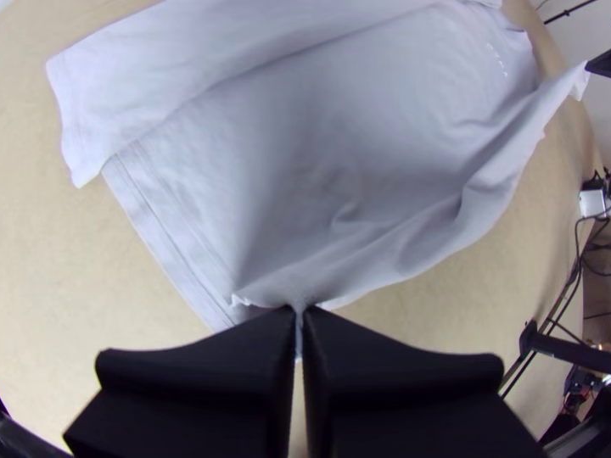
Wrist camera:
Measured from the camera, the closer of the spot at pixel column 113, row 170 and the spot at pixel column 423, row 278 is the spot at pixel column 113, row 170.
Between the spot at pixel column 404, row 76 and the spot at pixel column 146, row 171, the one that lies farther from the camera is the spot at pixel column 404, row 76.
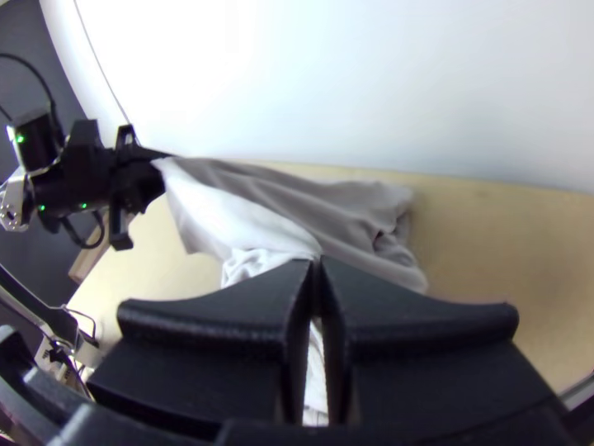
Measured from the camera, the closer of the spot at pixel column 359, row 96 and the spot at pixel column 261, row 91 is the spot at pixel column 359, row 96.
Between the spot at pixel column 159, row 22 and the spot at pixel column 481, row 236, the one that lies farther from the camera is the spot at pixel column 159, row 22.
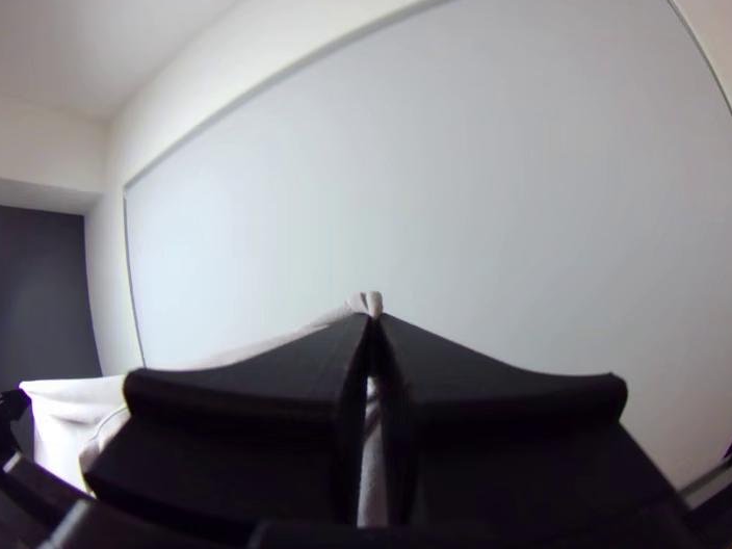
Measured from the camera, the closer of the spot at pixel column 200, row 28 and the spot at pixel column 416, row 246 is the spot at pixel column 416, row 246.
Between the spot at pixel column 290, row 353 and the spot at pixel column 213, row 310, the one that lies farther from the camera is the spot at pixel column 213, row 310.
